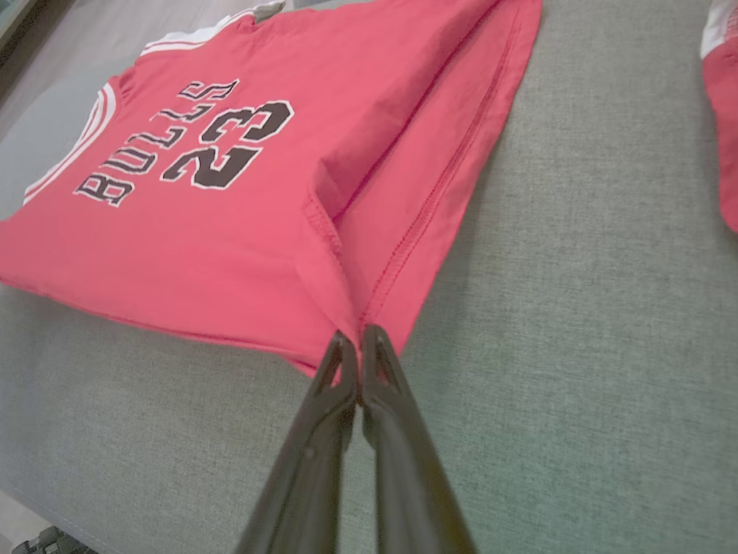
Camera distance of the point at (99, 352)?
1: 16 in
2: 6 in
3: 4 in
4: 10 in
4
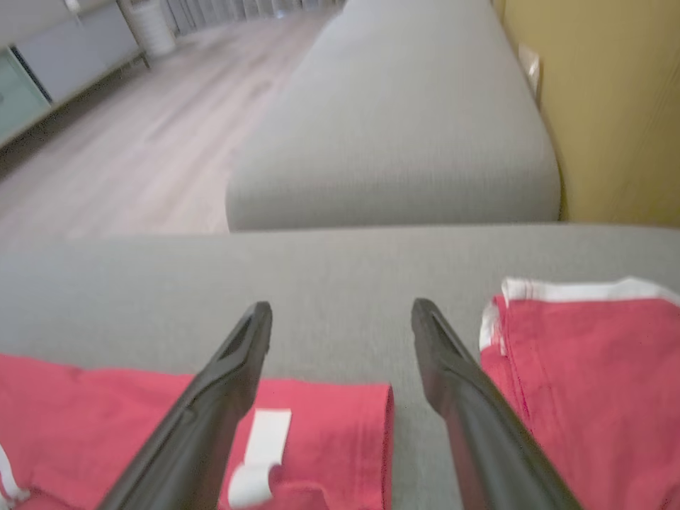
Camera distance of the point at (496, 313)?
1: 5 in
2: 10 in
2
